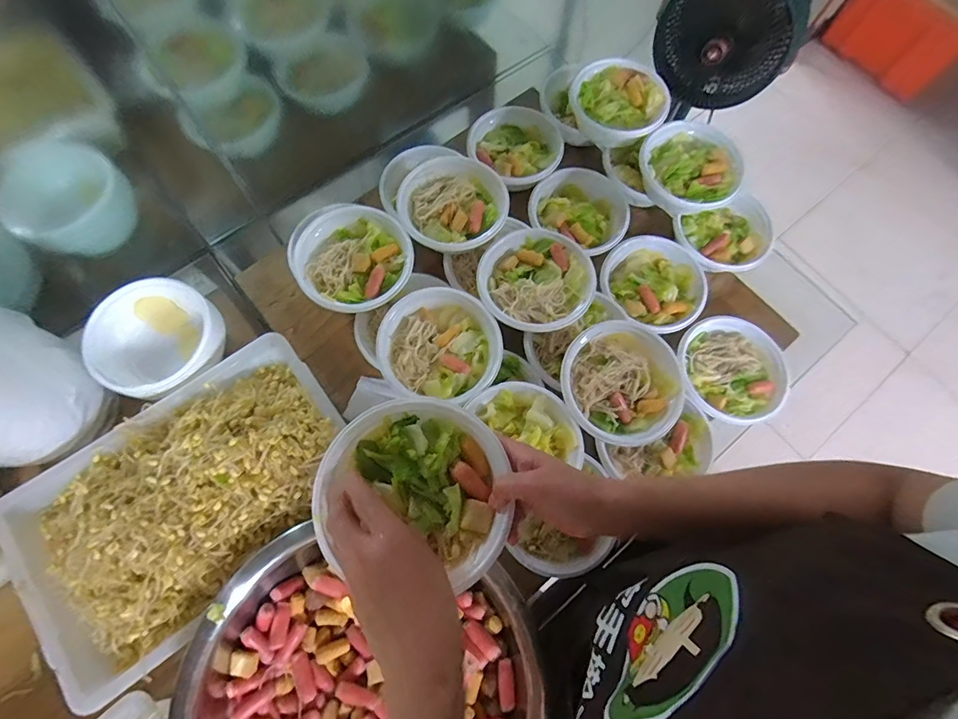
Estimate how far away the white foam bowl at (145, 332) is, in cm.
62.7
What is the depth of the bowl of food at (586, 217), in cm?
73.5
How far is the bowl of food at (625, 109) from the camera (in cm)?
74.9
